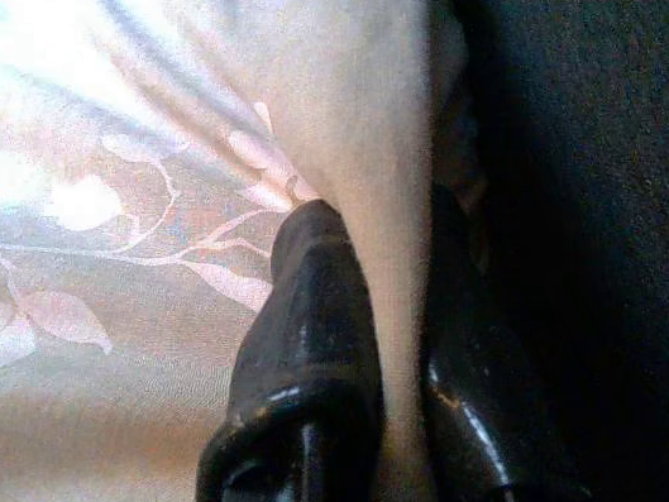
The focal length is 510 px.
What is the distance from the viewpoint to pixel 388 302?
0.060 m

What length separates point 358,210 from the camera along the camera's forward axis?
65mm

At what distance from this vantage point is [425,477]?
0.056 meters

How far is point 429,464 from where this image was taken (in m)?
0.056

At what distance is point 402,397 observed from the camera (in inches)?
2.26

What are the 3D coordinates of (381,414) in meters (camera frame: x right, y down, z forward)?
(0.005, 0.019, 0.057)

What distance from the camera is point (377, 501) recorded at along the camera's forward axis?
5.7cm

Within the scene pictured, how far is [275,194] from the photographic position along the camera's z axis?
0.339 ft

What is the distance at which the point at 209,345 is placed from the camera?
0.297 ft

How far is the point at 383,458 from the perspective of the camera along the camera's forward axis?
0.188ft
